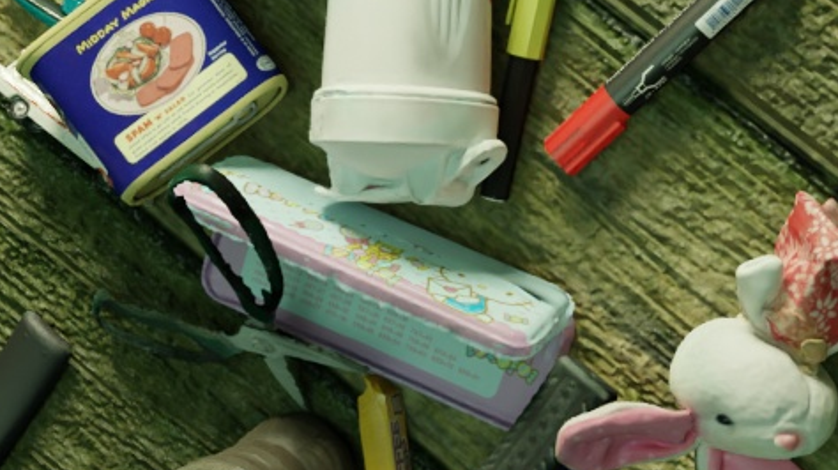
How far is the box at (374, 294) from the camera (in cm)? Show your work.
Edge pixels: (177, 193), (558, 354)
Real size ≈ 21.6 cm
Size in pixels = sqrt((558 - 177)^2 + (354 - 193)^2) = 414 px
Focal length ≈ 1620 px
Depth = focal length * real size / size in pixels = 1620 * 21.6 / 414 = 84.5 cm
